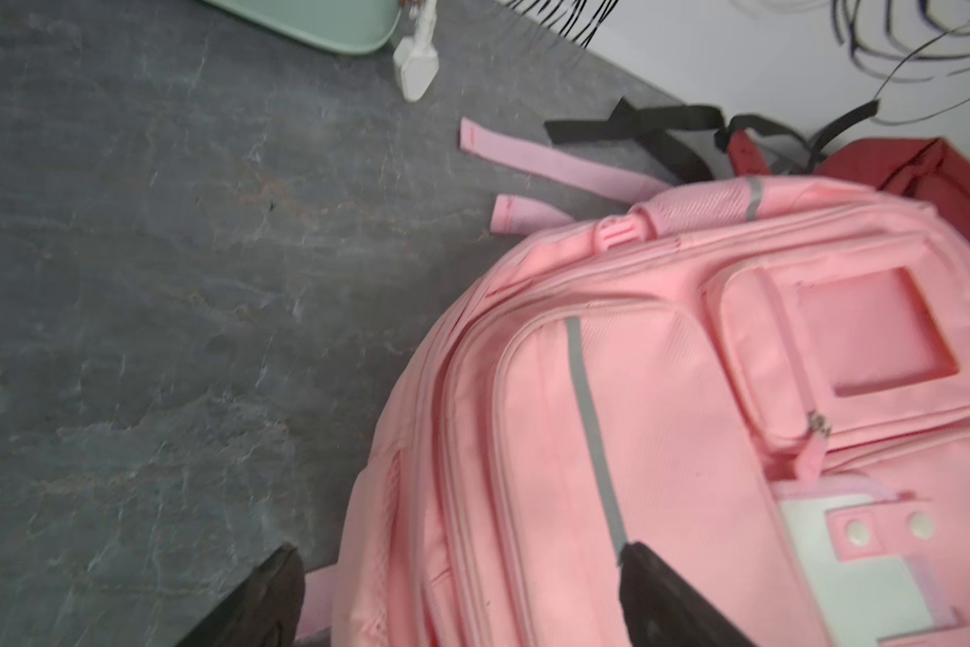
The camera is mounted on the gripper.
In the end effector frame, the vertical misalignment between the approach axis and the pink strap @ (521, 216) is 3.5 cm up.
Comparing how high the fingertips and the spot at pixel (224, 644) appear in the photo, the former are higher.
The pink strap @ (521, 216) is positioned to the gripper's right.
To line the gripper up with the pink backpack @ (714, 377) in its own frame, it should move 14.5 cm to the right and 2.5 cm down.
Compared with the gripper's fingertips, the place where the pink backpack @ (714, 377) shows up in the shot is higher.
